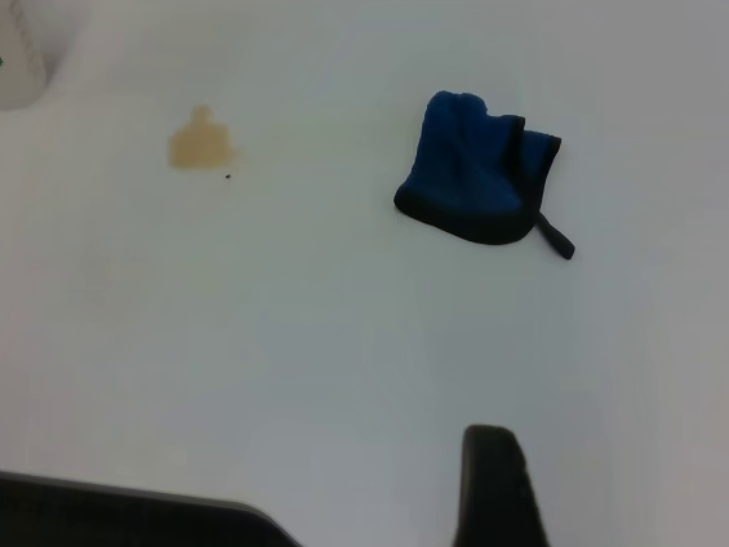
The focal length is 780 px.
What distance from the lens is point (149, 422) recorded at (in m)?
0.495

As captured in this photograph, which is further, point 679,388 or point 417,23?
point 417,23

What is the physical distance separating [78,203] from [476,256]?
0.299 meters

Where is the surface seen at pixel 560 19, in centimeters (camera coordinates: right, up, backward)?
(16.9, 21.9, -68.4)

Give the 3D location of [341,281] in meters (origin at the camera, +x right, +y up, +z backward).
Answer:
(-0.016, -0.006, -0.549)

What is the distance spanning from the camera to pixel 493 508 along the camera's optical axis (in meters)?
0.100

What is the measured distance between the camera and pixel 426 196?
1.868ft

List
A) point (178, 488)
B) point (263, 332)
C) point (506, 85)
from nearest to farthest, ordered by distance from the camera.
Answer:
point (178, 488) → point (263, 332) → point (506, 85)

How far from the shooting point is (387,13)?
0.692 meters

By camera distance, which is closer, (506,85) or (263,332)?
(263,332)

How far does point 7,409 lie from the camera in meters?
0.501

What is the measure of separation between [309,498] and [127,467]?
114mm

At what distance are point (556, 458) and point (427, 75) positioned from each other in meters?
0.331

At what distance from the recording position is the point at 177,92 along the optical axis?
25.39 inches

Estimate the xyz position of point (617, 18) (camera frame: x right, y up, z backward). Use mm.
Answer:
(217, 220, -685)

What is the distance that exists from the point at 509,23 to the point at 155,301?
385 millimetres

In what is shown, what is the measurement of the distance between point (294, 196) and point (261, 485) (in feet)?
0.715

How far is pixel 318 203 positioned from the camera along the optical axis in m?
0.584

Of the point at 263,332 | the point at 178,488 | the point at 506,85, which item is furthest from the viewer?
the point at 506,85

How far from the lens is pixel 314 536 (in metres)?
0.459

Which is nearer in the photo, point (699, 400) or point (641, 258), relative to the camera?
point (699, 400)

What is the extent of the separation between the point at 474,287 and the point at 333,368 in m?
0.114

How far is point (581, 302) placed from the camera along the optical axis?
538 millimetres
